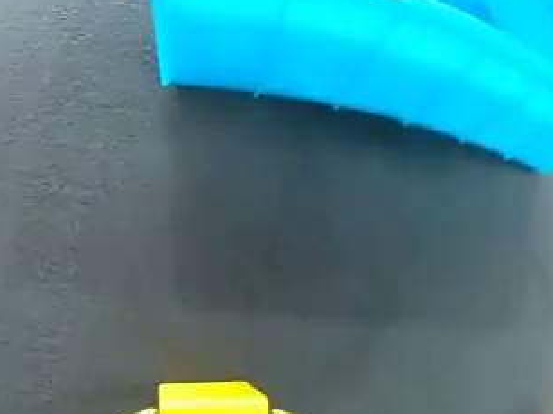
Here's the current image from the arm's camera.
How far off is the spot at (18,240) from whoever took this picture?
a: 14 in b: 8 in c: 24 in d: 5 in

d

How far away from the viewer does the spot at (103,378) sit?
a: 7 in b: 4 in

b

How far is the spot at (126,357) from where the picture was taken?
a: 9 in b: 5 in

b

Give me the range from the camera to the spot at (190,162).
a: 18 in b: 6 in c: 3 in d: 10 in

b

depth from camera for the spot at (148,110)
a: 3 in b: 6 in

b

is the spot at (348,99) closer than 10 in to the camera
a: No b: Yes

b

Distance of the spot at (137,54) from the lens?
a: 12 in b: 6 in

b

